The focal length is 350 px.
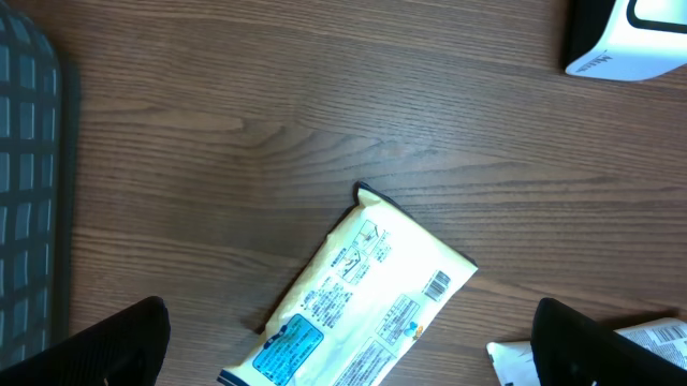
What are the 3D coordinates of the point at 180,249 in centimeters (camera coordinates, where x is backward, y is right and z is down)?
(-33.5, -15.8, 5.3)

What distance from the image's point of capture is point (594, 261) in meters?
0.359

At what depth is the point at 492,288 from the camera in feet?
1.164

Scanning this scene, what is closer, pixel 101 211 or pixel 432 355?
pixel 101 211

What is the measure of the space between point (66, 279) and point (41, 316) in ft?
0.163

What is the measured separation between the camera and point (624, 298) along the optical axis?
0.363 meters

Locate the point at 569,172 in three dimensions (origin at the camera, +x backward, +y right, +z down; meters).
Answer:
(-0.350, 0.227, -0.022)

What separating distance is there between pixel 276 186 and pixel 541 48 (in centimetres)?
29.3

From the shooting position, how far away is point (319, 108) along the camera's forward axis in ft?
1.092

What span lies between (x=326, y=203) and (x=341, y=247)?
0.149 ft

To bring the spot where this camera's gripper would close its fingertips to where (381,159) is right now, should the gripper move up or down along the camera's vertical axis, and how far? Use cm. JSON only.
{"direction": "up", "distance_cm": 6.8}

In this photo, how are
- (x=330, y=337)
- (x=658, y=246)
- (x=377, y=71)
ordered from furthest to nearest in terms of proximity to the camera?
(x=658, y=246)
(x=377, y=71)
(x=330, y=337)

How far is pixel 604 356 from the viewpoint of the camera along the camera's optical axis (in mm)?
68

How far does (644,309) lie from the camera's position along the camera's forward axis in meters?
0.365

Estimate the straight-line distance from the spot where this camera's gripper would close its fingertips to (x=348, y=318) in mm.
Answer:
233

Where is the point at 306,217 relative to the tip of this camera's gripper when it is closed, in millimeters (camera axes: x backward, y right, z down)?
(-244, -36, -11)

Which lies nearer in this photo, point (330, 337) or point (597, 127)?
point (330, 337)

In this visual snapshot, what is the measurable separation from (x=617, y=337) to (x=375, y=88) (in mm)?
295

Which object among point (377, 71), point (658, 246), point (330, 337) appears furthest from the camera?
point (658, 246)

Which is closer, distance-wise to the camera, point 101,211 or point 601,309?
point 101,211

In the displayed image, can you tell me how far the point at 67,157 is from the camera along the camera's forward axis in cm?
30.9

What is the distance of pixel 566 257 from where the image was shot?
35.7cm

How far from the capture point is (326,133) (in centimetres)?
33.5

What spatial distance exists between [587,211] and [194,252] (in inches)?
15.60

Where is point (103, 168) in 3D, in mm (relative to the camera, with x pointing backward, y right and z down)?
(-326, -228, -24)

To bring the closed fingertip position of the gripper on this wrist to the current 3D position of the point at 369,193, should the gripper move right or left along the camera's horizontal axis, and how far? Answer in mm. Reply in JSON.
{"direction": "right", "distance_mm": 24}

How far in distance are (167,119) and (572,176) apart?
0.401 m
